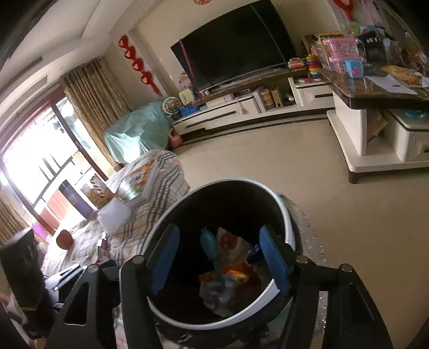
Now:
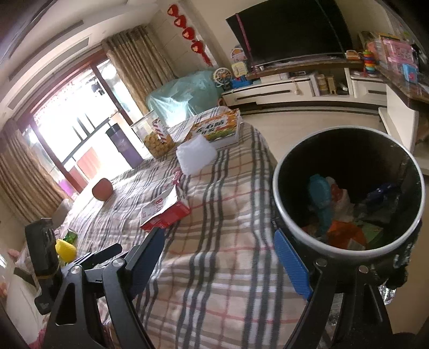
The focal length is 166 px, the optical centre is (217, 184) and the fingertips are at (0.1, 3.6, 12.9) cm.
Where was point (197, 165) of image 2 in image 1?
[114, 225]
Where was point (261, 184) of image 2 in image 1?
[141, 249]
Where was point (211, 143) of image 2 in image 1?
[125, 203]
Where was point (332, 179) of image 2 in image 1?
[223, 229]
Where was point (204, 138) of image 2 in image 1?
[118, 200]
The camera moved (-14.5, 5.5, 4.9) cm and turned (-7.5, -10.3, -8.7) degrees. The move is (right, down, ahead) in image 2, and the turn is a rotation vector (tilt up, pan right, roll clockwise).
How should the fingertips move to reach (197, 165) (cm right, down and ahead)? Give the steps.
Same point in image 1: (114, 225)
Lens distortion: too large to triangulate
Depth ≈ 31.2 cm
Right of the camera = (x - centre x) · depth / focal length = (197 - 217) · 31.2 / 166 = -3.8 cm
Down from the camera = (y - centre y) · depth / focal length = (165 - 184) · 31.2 / 166 = -3.6 cm
From the fingertips = (right, down, depth) - fingertips = (-3.8, -3.6, 31.2) - (0.1, 3.6, 12.9) = (-3.9, -7.2, 18.3) cm
Would closing now pinch that exact spot? no
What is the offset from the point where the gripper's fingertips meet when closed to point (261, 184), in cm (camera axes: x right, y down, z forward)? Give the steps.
Same point in image 1: (141, 249)
Lens distortion: too large to triangulate
Depth ≈ 21.1 cm
Right of the camera = (x - centre x) · depth / focal length = (261 - 217) · 21.1 / 166 = 5.6 cm
Down from the camera = (y - centre y) · depth / focal length = (184 - 184) · 21.1 / 166 = 0.0 cm
From the fingertips = (right, down, depth) - fingertips = (5.6, 0.0, 21.1) - (0.1, 3.6, 12.9) = (5.5, -3.6, 8.2) cm
Would closing now pinch that exact spot? no
